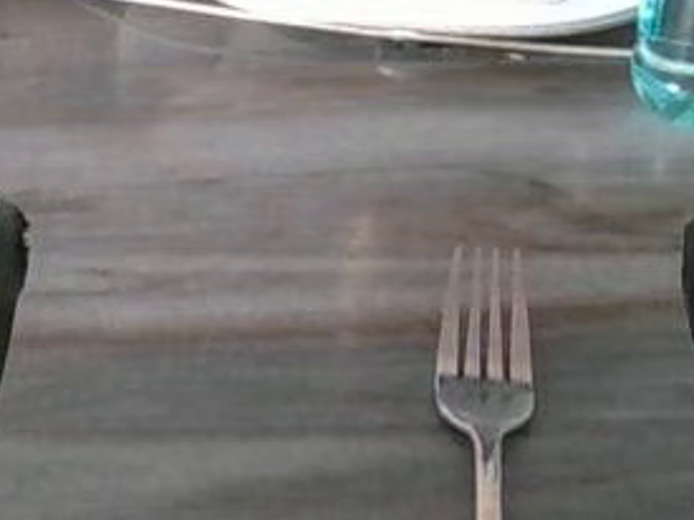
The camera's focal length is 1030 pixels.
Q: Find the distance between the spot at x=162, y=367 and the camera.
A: approximately 255 millimetres
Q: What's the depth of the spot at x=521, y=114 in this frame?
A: approximately 382 millimetres
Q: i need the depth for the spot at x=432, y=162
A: approximately 349 millimetres
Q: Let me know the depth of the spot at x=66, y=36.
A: approximately 448 millimetres
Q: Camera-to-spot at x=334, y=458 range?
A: approximately 231 millimetres
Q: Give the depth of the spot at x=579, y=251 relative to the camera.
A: approximately 305 millimetres
